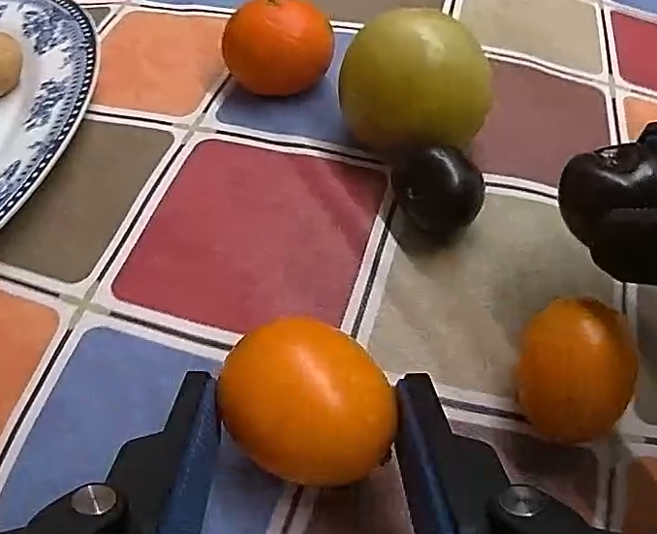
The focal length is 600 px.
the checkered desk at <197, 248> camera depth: 17.2 cm
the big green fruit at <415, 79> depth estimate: 16.4 cm
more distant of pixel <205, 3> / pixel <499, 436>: pixel <205, 3>
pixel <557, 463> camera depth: 13.5 cm
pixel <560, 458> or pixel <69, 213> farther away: pixel <69, 213>
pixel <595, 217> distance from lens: 12.7 cm
